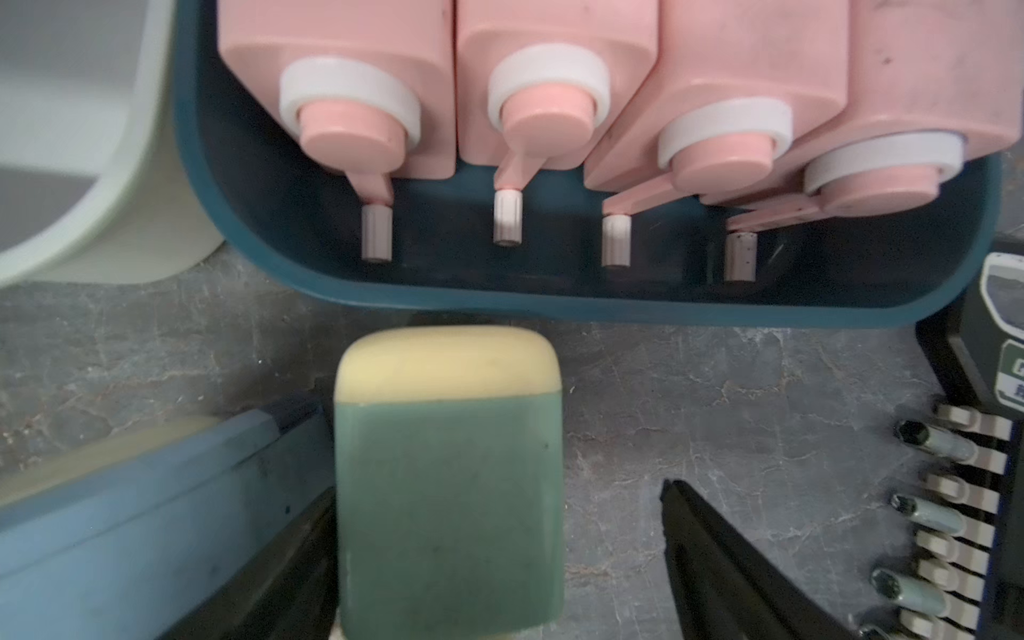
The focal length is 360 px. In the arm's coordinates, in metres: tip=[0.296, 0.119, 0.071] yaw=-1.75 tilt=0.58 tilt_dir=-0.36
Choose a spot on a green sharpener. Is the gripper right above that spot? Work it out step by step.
Green sharpener: at (449, 481)
Spot straight below the gripper: (506, 514)
Error right in the image ≈ -0.015 m
Error up in the image ≈ 0.014 m
Image right, in the arm's axes = (cos(yaw), sin(yaw)) = (cos(-1.75), sin(-1.75)) = (-0.178, -0.984)
Image up, in the arm's axes = (-sin(yaw), cos(yaw)) = (0.984, -0.178)
Move = error right · image right + error up · image up = -0.015 · (-0.178, -0.984) + 0.014 · (0.984, -0.178) = (0.016, 0.012) m
New position = tip + move = (0.296, 0.119) + (0.016, 0.012) = (0.312, 0.131) m
Distance to move = √(0.016² + 0.012²) = 0.02000 m
Lined up (within 0.02 m)? 0.02000 ≥ 0.02, so no
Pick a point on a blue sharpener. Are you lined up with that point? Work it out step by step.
Blue sharpener: at (139, 509)
Spot straight below the gripper: (506, 514)
Error right in the image ≈ -0.074 m
Error up in the image ≈ 0.011 m
Image right, in the arm's axes = (cos(yaw), sin(yaw)) = (cos(-1.75), sin(-1.75)) = (-0.178, -0.984)
Image up, in the arm's axes = (-sin(yaw), cos(yaw)) = (0.984, -0.178)
Move = error right · image right + error up · image up = -0.074 · (-0.178, -0.984) + 0.011 · (0.984, -0.178) = (0.024, 0.071) m
New position = tip + move = (0.296, 0.119) + (0.024, 0.071) = (0.320, 0.190) m
Distance to move = √(0.024² + 0.071²) = 0.075 m
Lined up (within 0.02 m)? 0.075 ≥ 0.02, so no
